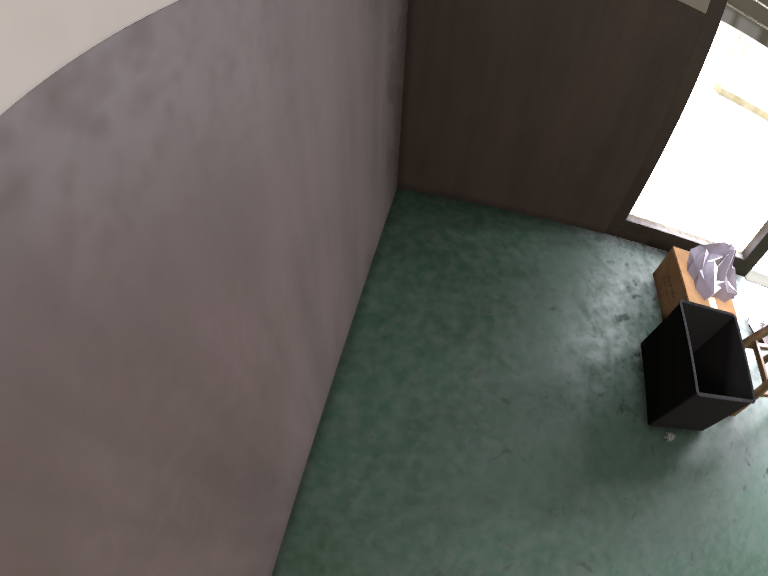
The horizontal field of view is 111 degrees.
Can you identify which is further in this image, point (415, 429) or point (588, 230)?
point (588, 230)

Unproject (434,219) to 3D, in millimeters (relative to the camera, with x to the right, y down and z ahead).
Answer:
(224, -304, 1728)

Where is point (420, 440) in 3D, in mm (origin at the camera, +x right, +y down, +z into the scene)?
(112, 470, 1156)

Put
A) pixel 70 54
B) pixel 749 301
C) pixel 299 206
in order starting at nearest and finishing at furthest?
pixel 70 54
pixel 299 206
pixel 749 301

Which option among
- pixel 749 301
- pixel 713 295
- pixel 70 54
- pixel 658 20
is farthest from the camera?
pixel 749 301

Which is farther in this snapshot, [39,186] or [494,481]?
[494,481]

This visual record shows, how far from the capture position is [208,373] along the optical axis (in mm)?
463

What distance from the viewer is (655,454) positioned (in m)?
1.094

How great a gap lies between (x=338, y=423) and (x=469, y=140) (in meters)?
1.208

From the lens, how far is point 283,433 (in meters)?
0.828

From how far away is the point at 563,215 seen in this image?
171.9 cm

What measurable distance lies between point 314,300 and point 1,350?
724mm

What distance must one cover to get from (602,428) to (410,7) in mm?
1615

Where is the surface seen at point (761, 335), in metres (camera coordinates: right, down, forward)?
(1.513, 0.190, 1.066)

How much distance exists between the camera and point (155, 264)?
0.326m

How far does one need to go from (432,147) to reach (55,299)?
5.240ft

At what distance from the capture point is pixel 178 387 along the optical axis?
0.396 meters

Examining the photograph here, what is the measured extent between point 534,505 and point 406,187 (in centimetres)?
144.1

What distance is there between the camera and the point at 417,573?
0.910 meters

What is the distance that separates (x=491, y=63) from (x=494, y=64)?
1.2 centimetres

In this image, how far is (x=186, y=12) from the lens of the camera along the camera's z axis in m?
0.260

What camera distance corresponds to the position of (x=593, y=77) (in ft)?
3.843

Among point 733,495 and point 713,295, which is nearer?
point 733,495
